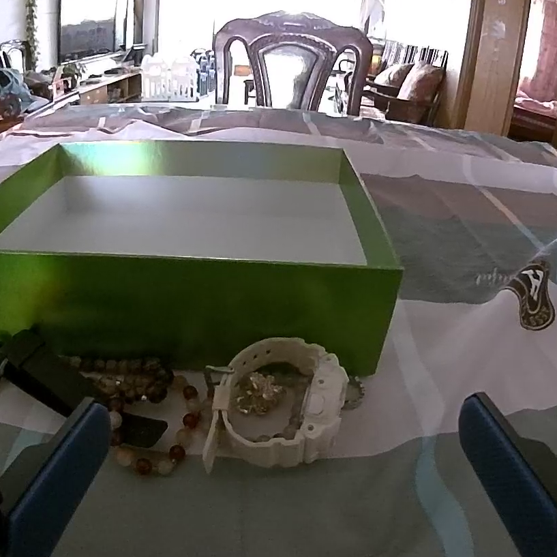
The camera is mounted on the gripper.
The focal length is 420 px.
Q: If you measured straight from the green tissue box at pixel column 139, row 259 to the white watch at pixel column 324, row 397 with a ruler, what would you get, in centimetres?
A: 10.9 cm
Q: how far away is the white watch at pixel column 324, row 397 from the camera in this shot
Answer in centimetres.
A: 18.4 cm
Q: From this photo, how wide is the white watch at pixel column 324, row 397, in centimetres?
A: 5.8 cm
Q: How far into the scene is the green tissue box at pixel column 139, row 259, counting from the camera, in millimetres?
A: 195 mm
